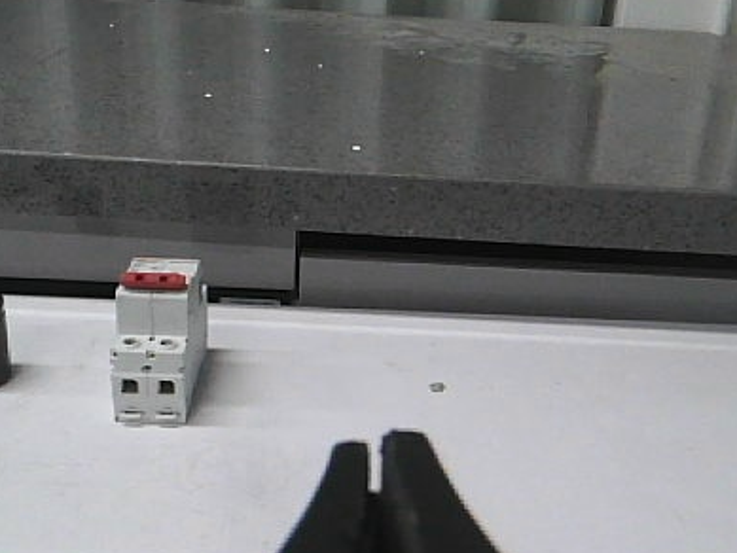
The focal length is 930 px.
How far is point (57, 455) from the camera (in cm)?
44.2
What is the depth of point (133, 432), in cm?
46.1
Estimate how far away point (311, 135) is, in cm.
61.5
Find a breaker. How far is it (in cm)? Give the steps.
Pixel: (158, 343)
Edge pixels: (159, 258), (159, 423)
Size in the image = 423 − 258 = 165 px
True size ≈ 8.4 cm
Distance = focal length × true size / size in the image = 930 × 8.4 / 165 = 47.3 cm
